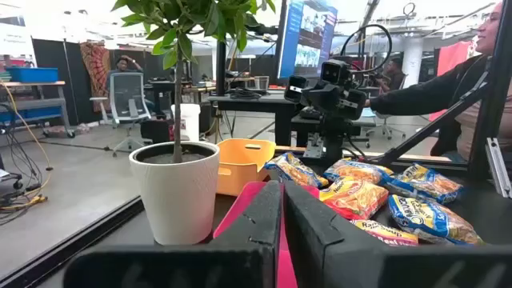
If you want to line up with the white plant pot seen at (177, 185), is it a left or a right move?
left
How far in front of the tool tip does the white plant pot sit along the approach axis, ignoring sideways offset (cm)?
21.8
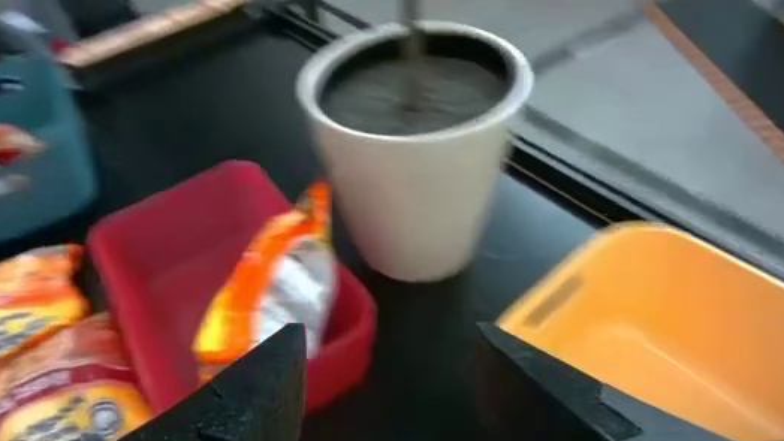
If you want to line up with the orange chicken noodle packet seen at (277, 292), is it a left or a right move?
left
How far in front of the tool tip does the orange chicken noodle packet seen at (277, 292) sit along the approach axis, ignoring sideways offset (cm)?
11.6
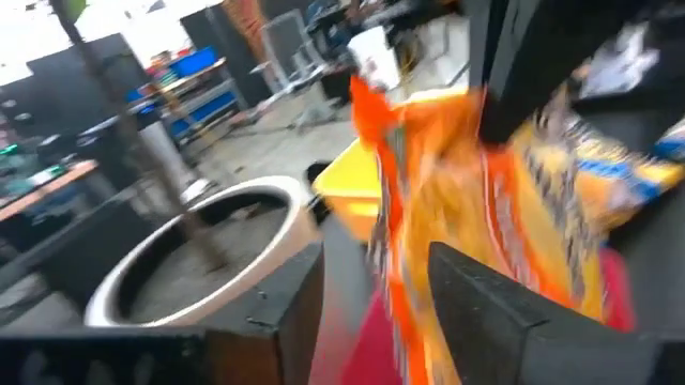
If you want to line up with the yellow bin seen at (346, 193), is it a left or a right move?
left
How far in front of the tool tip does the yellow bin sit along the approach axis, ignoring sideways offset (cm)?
20.5
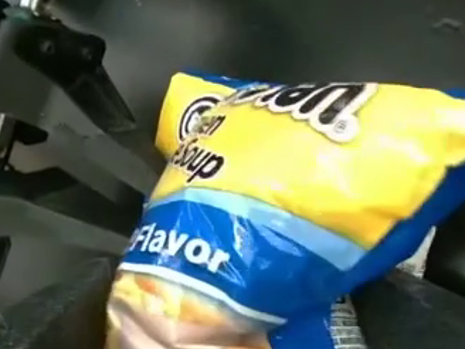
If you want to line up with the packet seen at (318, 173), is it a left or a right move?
right
